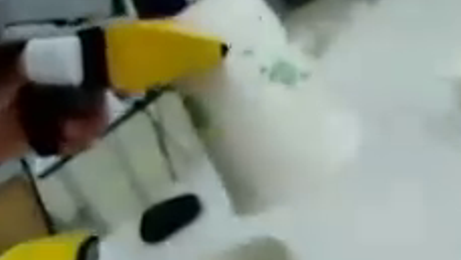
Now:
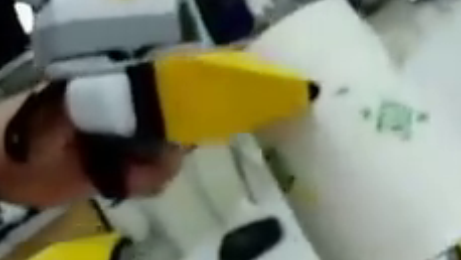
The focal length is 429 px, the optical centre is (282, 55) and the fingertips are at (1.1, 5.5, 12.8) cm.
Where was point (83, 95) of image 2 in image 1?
[40, 52]
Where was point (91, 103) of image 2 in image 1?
[46, 59]
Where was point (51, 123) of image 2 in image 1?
[3, 80]
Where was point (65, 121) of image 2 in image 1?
[17, 78]
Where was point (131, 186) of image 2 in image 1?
[66, 138]
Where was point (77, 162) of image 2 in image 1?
[17, 121]
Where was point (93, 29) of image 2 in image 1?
[41, 1]
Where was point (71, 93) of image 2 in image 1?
[29, 51]
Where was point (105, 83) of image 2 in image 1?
[59, 43]
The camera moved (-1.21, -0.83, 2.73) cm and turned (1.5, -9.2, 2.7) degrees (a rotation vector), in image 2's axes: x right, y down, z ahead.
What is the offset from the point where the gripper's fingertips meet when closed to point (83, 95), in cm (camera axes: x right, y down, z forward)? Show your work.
Same point in image 1: (40, 52)
Lens distortion: too large to triangulate
Depth by eye: about 14.3 cm
Right of the camera: about -7.2 cm
Down from the camera: about 1.5 cm
From the fingertips = (right, down, depth) - fingertips = (-7.2, 1.5, 14.3) - (1.1, 5.5, 12.8) = (-8.3, -4.0, 1.5) cm
If I closed now, would that point be between the fingertips? no
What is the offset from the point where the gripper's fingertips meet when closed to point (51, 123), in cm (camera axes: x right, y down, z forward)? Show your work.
Same point in image 1: (3, 80)
Lens distortion: too large to triangulate
Depth by eye: about 17.6 cm
Right of the camera: about -10.7 cm
Down from the camera: about 3.2 cm
From the fingertips = (right, down, depth) - fingertips = (-10.7, 3.2, 17.6) - (1.1, 5.5, 12.8) = (-11.8, -2.3, 4.8) cm
If I closed now, would that point be between the fingertips? no
